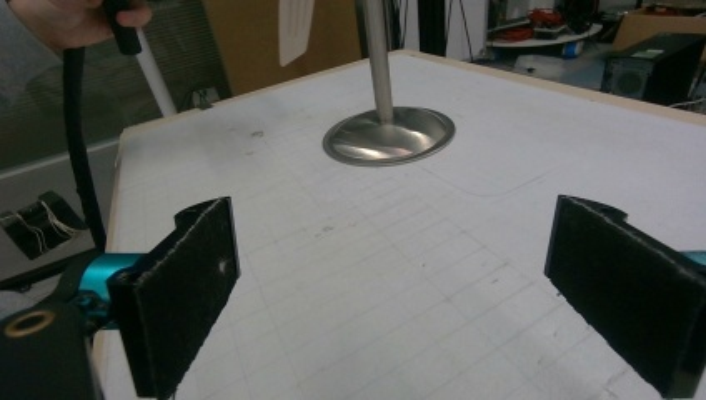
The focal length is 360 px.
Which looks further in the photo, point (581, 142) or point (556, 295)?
point (581, 142)

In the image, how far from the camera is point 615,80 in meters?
1.453

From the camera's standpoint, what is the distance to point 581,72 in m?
2.298

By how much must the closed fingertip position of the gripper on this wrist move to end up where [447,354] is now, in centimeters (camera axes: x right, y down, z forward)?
(3.9, 7.2, 7.1)

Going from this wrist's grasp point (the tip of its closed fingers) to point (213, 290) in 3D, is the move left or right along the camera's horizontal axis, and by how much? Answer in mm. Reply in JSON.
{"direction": "left", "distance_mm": 41}

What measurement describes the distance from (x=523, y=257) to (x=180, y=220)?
8.34 inches

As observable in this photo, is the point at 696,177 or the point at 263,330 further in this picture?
the point at 696,177

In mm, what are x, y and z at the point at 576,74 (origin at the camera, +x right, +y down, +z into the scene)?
(1433, -800, 2294)

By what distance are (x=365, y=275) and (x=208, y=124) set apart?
406 mm

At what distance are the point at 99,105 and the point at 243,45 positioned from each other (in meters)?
1.216

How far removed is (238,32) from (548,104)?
1682 millimetres

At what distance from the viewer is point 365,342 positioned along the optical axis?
196 millimetres

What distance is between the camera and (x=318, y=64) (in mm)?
1859

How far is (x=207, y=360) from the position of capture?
0.662 ft

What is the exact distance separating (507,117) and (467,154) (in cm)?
9.4

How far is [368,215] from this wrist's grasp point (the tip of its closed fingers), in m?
0.179

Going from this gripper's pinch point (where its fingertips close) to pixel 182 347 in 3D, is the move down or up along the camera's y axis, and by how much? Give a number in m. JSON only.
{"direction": "down", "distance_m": 0.022}

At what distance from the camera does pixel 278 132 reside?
0.465 metres

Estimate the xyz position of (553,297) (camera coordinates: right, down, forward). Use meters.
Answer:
(0.113, 0.055, 0.202)

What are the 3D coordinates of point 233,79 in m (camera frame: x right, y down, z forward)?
(-0.608, -0.617, 1.854)

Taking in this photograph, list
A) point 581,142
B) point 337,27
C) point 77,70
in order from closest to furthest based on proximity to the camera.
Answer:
point 581,142
point 77,70
point 337,27

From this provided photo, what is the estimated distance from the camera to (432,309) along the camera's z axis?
8.18 inches

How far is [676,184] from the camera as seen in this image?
0.265 metres

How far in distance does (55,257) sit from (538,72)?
2.907 meters

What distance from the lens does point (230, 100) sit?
616 mm

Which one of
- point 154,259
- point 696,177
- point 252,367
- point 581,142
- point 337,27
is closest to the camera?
point 154,259

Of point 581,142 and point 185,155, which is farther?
point 185,155
